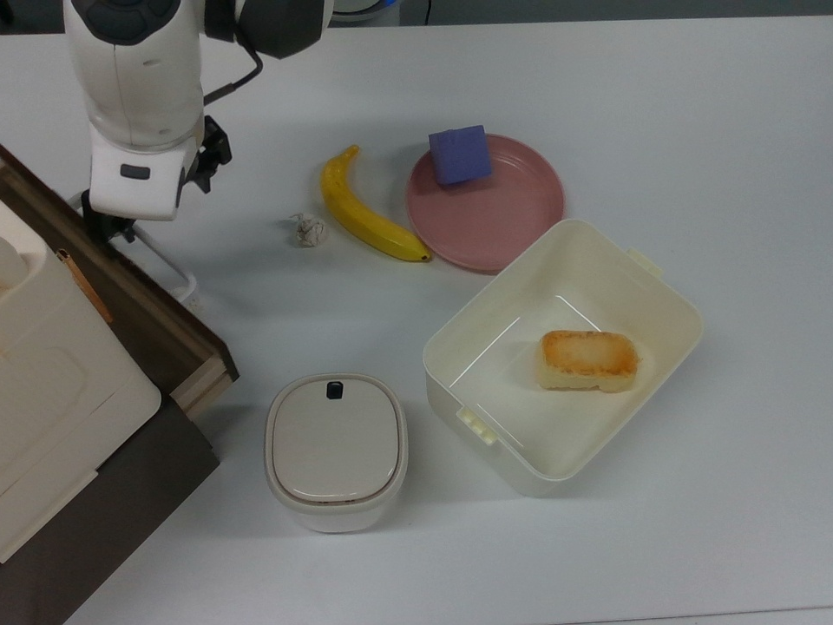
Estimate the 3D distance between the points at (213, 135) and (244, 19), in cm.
18.3
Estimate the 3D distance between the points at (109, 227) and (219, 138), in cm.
13.1
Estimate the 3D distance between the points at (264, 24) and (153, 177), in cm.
14.4
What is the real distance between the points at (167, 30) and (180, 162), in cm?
13.5
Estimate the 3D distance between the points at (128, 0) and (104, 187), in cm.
16.2
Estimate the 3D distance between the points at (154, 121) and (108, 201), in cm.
7.8
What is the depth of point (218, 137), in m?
0.723
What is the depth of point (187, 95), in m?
0.549
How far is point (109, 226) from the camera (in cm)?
70.9
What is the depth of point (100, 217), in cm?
68.8
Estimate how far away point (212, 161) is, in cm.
77.0
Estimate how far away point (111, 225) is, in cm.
71.2
